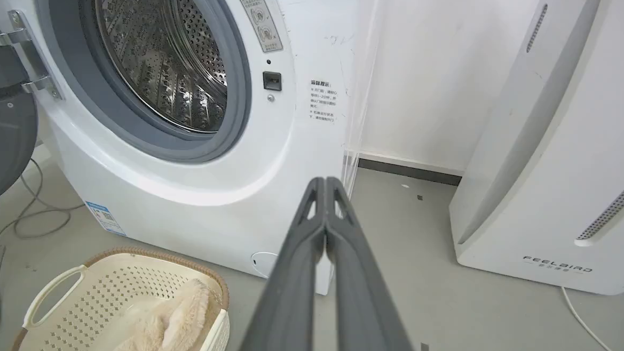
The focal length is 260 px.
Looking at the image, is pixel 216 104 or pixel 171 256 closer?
pixel 171 256

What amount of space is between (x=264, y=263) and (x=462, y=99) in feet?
2.214

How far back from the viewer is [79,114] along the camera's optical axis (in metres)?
0.469

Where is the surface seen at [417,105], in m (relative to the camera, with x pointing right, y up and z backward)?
(0.314, 0.210, -0.766)

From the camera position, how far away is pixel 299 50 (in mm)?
269

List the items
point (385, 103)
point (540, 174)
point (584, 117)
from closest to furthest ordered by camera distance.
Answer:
point (584, 117) < point (540, 174) < point (385, 103)

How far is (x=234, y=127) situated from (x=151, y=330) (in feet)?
1.113

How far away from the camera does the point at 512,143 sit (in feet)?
1.527

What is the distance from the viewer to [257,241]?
513mm

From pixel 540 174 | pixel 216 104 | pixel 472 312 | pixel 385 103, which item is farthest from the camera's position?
pixel 385 103

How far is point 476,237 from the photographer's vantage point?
22.53 inches

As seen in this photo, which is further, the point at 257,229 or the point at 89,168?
the point at 89,168

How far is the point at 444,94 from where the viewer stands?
724 mm

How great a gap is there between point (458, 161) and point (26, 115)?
103.4 cm

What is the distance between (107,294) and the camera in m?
0.533

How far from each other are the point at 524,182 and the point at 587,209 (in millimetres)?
126

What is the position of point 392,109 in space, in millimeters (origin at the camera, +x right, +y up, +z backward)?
(249, 205, -799)

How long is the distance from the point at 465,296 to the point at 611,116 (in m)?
0.455

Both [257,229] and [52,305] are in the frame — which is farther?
[52,305]

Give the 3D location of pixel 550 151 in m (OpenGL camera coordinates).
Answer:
(0.381, 0.038, -0.399)

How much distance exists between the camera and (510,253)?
1.854 feet

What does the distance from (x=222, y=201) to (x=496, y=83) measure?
73.0cm

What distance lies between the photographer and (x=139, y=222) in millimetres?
609
